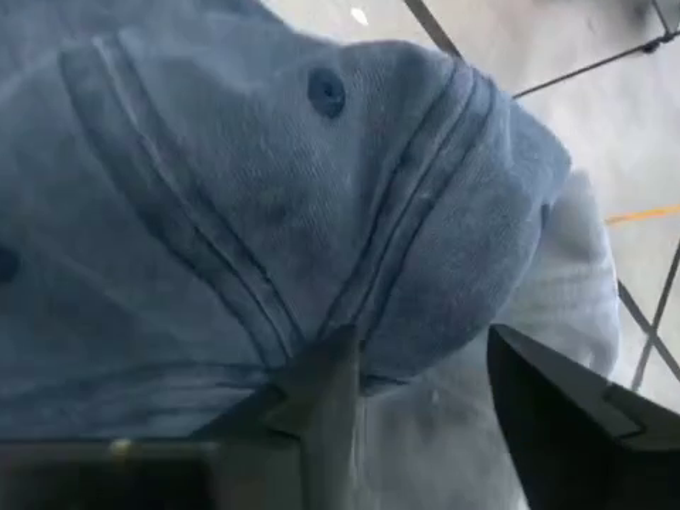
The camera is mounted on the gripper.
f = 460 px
What's the distance to the spot at pixel [29, 94] from the camera position? Measure in metres. No need to be exact. Leave out the unit.
Answer:
0.11
Distance to the spot at pixel [479, 427] exceeds distance to the spot at pixel [563, 468] by how much? Measure in metres. No need to be exact. Leave out the unit.
Answer:
0.06
Which one is farther, camera-wise: the spot at pixel [563, 255] or the spot at pixel [346, 312]?
Answer:
spot at pixel [563, 255]
How far from the camera would you say the spot at pixel [111, 142] is? Measure in metres. No need to be exact. Leave out the unit.
Answer:
0.11
Measure the spot at pixel [479, 427] to the spot at pixel [563, 255], straight line. Measure in metres. No need to be exact. Leave out the unit.
Answer:
0.06
is the spot at pixel [80, 318] closer than 0.2 m to the camera
True or false?
Answer:
true
What's the 3D distance the spot at pixel [29, 94] to the spot at pixel [80, 318]? Measure in metres. No need to be exact. Leave out the unit.
Answer:
0.05
